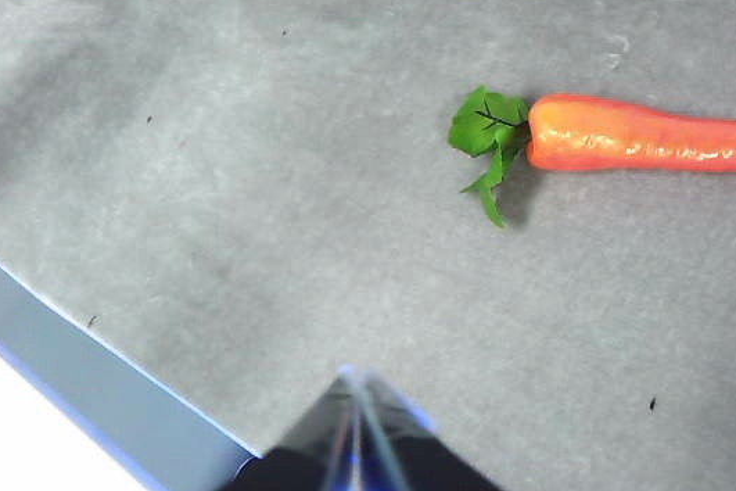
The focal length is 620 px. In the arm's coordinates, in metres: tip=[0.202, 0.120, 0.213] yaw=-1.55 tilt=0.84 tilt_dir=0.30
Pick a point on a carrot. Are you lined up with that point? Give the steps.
Carrot: pixel (652, 136)
Going straight down, the gripper lands at: (472, 485)
Gap right in the image: about 0.104 m
Gap up in the image: about 0.161 m
Image right, in the arm's axes = (cos(yaw), sin(yaw)) = (cos(-1.55), sin(-1.55)) = (0.021, -1.000)
Image up, in the arm's axes = (-sin(yaw), cos(yaw)) = (1.000, 0.021)
Move = gap right * image right + gap up * image up = 0.104 * (0.021, -1.000) + 0.161 * (1.000, 0.021) = (0.163, -0.101) m
Goal = tip + move = (0.202, 0.120) + (0.163, -0.101) = (0.365, 0.019) m
Length of the move = sqrt(0.163^2 + (-0.101)^2) = 0.192 m
Lined up (within 0.02 m)? 0.192 >= 0.02, so no
